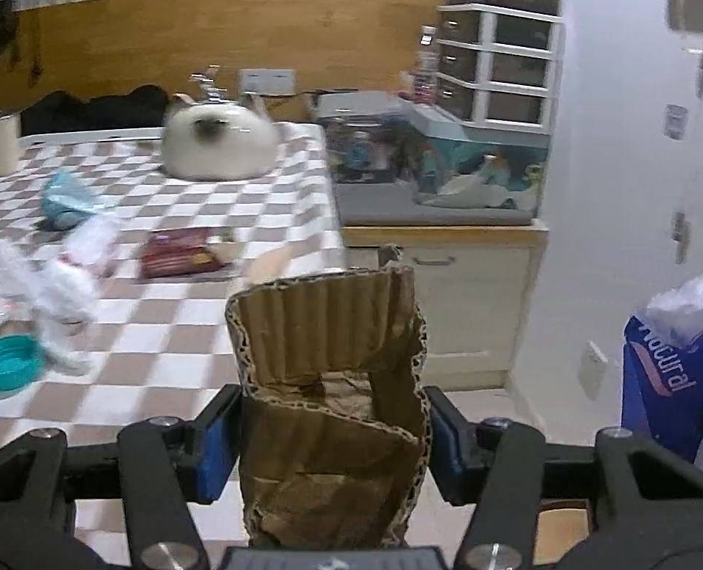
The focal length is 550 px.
The distance from the camera to pixel 477,406 comes out to one thousand four hundred seventy-four millimetres.
Measured point to point, pixel 319,330 and pixel 319,83 are one thousand six hundred fifty-eight millimetres apart.
Pixel 296,202 lies at a distance from pixel 663,389 of about five hundred eighteen millimetres.
The camera sees pixel 663,389 at a depth of one hundred ninety-four millimetres.
The image puts pixel 319,330 at a depth of one hundred thirty-nine millimetres.
In this photo, of pixel 694,57 and pixel 319,83, the more distant one is pixel 319,83.
